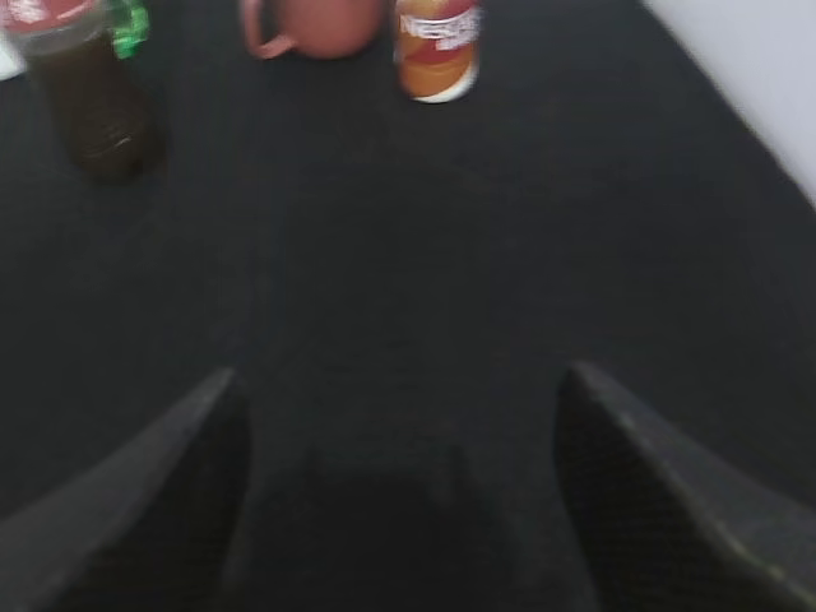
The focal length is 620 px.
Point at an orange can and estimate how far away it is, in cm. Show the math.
Position in the image: (436, 49)
Edge pixels: (394, 52), (477, 52)
Span in the image = 477 - 394 = 83 px
Actual span ≈ 5.2 cm
Distance = focal length · actual span / span in the image = 620 · 5.2 / 83 = 38.8 cm
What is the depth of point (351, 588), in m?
0.243
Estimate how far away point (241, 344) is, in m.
0.308
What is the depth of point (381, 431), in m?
0.278
